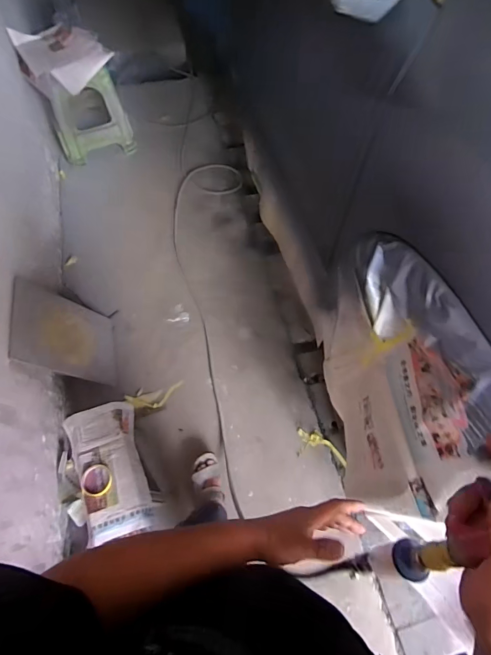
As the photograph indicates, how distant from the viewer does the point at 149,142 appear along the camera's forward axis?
210.0cm

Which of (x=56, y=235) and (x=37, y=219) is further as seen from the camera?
(x=56, y=235)

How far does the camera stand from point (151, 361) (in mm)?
1494

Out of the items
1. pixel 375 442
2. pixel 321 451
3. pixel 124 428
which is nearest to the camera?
pixel 375 442

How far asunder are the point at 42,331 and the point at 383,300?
44.16 inches

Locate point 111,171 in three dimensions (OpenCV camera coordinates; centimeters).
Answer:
(-75.2, -87.0, 202.7)

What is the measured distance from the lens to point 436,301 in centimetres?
65.5

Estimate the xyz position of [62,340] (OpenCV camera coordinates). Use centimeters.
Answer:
(-66.9, 4.6, 132.2)

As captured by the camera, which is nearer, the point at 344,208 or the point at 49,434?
the point at 344,208

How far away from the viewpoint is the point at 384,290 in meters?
0.777

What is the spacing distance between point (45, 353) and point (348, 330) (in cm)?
104.3

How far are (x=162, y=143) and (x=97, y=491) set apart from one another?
6.180ft

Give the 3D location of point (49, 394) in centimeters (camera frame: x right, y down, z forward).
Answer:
(-69.4, 23.8, 128.1)

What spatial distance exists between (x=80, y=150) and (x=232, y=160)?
84.4 centimetres

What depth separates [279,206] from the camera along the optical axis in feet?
5.002

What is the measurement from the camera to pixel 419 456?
2.422ft

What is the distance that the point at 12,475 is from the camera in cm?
96.8

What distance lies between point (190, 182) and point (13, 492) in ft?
5.390

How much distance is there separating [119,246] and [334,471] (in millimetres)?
1559

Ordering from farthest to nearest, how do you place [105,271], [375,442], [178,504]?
[105,271]
[178,504]
[375,442]

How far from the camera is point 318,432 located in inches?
55.20

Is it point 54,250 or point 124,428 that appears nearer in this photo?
point 124,428

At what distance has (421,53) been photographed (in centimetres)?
68.1
